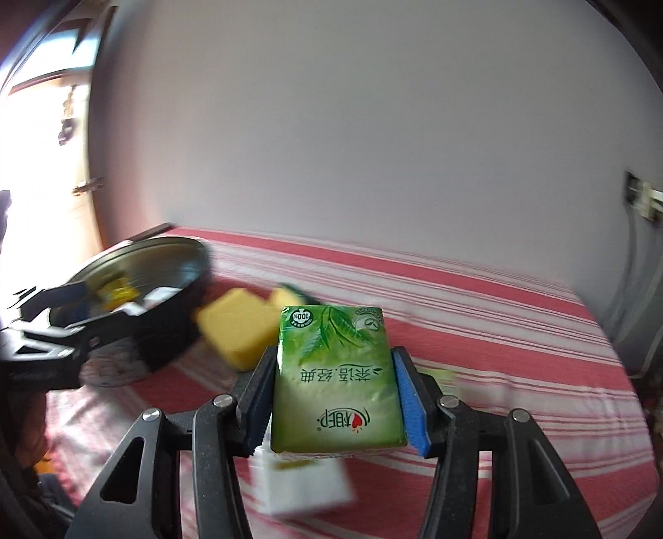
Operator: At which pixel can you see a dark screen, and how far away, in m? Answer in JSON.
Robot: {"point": null, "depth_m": null}
Operator: How far would I have to move to get from the green tissue pack near [336, 373] to the spot at [132, 353] in a straight line? Measure in m. Answer in JSON.
Robot: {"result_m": 0.184}
Operator: What's the depth of the spot at [141, 321] in this frame? Measure in m. Answer in JSON.
Robot: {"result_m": 0.156}
